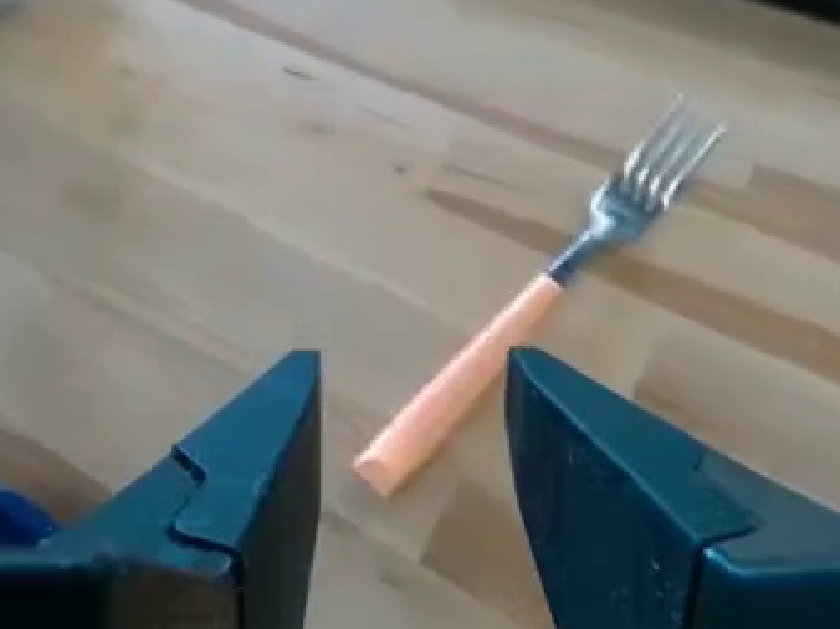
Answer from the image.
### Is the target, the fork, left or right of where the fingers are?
right

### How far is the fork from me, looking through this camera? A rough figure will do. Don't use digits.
three hundred thirty-one millimetres

